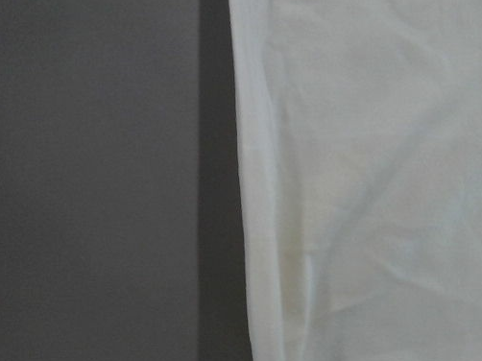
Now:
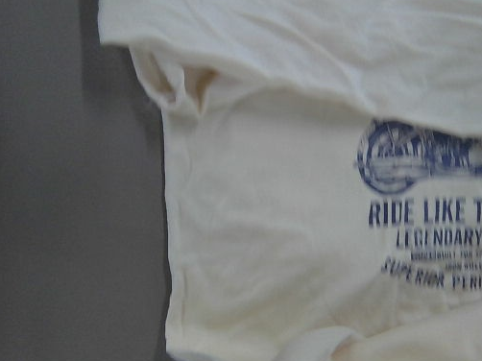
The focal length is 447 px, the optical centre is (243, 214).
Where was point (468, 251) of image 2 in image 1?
out of view
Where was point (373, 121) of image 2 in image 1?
out of view
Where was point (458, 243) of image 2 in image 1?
out of view
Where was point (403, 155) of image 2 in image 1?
out of view
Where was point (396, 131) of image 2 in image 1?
out of view
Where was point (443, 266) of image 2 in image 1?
out of view
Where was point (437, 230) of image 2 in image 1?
out of view
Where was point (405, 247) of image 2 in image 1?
out of view
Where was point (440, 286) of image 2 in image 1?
out of view
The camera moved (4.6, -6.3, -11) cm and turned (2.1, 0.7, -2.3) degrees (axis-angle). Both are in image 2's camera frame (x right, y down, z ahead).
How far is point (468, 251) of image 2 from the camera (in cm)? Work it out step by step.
Match in image 1: out of view, so can't triangulate
Depth ≈ 32.3 cm
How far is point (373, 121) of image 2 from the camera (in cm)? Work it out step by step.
Match in image 1: out of view, so can't triangulate
Depth ≈ 30.2 cm
